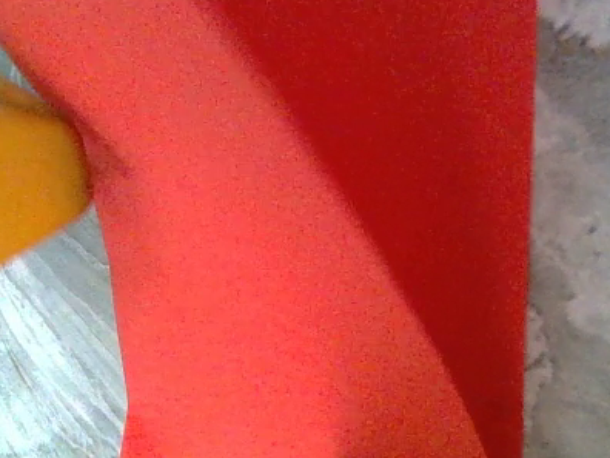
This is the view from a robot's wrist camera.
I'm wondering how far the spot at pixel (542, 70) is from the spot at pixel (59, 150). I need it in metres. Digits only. 0.070
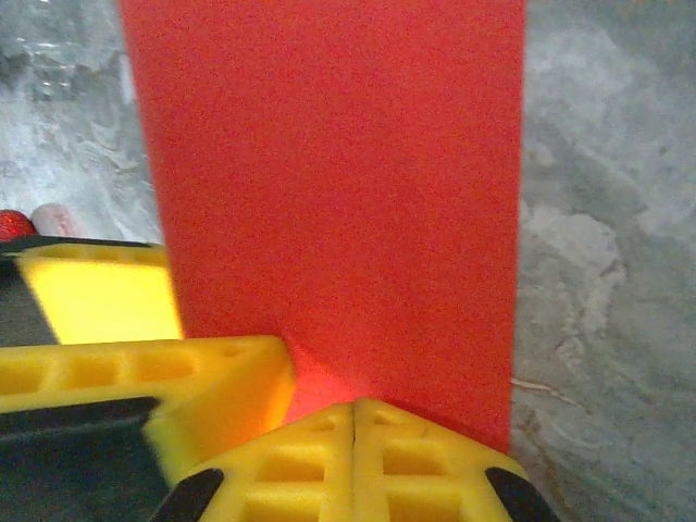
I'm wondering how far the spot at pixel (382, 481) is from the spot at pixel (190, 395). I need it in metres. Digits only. 0.035
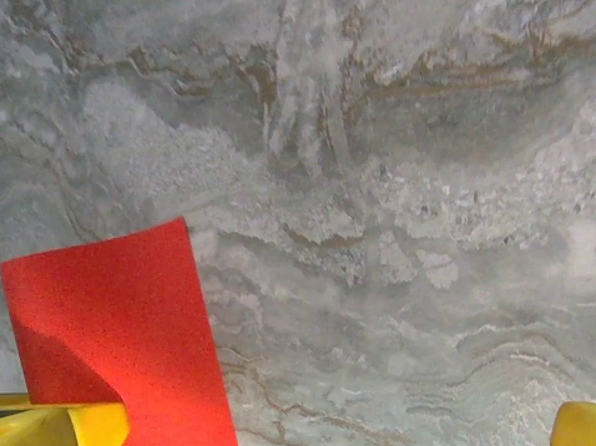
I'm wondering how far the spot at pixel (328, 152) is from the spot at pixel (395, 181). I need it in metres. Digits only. 0.034
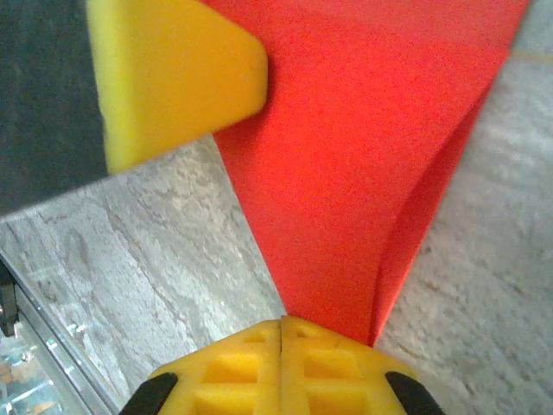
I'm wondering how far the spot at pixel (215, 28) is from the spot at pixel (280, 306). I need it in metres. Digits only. 0.071
